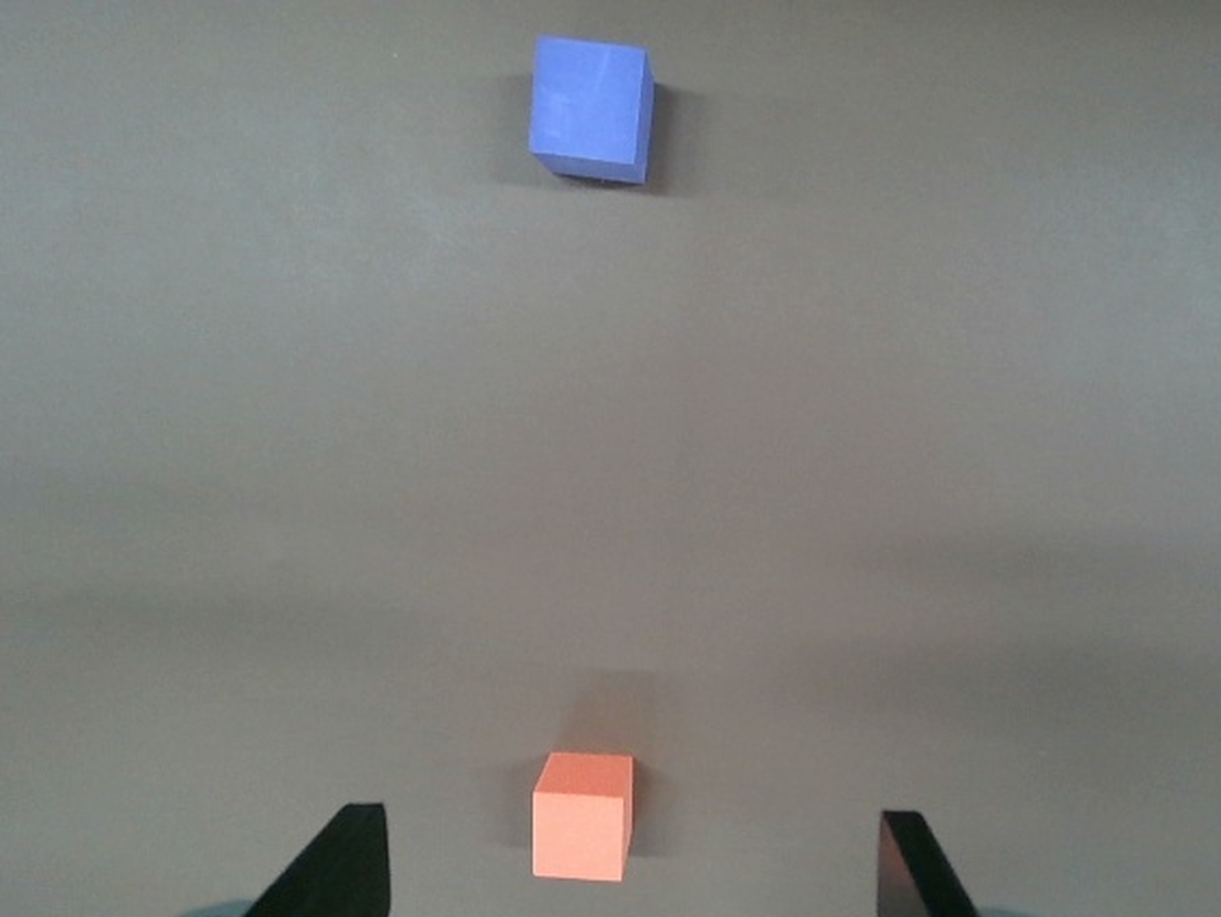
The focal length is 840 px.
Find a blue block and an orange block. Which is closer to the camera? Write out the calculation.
Blue block: pixel (592, 87), depth ≈ 45.4 cm
Orange block: pixel (583, 797), depth ≈ 55.0 cm
Compare the depths: 45.4 < 55.0
Closer to the camera: blue block
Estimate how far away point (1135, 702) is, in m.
0.576
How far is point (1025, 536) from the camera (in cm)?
55.5
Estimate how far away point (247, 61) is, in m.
0.508
